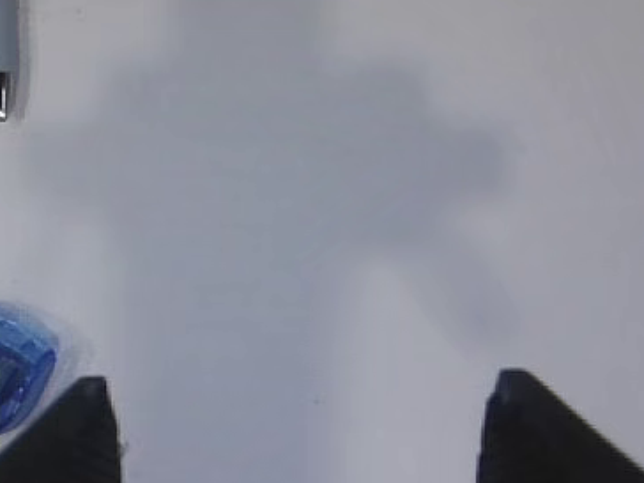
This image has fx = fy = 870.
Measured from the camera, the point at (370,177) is 30.2 centimeters away.
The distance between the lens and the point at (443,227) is 30.0 centimeters.
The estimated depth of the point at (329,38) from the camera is 30.5 centimeters.
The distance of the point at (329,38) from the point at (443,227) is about 7.8 centimeters.
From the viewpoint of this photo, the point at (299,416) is 29.7 centimeters away.
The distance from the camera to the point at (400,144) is 30.2 centimeters.
